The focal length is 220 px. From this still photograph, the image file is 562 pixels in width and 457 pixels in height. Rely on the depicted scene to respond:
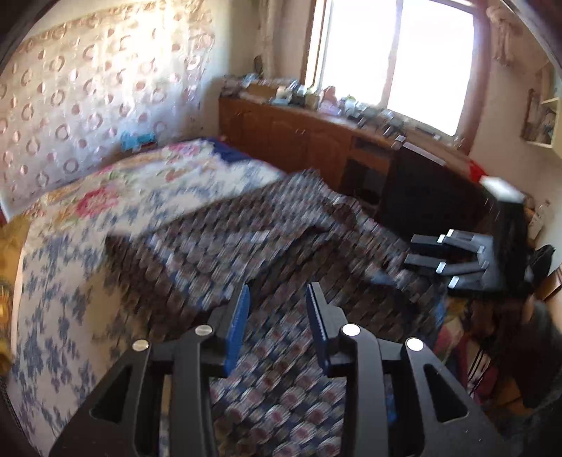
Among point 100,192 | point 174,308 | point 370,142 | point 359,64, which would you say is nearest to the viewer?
point 174,308

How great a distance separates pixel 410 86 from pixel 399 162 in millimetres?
1047

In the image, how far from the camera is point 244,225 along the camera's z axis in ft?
0.88

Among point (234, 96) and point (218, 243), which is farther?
point (234, 96)

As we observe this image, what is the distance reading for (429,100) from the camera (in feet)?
3.31

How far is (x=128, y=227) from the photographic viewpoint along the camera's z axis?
271mm

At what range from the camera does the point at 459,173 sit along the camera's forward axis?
0.50 meters

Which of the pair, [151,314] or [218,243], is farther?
[218,243]

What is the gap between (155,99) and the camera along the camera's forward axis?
1377 millimetres

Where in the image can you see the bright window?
(397, 56)

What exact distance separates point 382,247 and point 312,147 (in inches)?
49.71

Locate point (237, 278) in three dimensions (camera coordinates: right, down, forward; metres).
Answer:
(-0.037, 0.040, 0.186)

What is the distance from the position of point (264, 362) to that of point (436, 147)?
1486mm

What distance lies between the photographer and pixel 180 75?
1363 millimetres

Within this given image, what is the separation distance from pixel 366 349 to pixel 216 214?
25.1 centimetres

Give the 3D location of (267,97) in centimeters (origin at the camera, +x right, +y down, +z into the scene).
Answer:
(-9.2, -108.6, 147.3)

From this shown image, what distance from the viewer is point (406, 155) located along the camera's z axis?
60.1cm

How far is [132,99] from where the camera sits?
4.036 feet
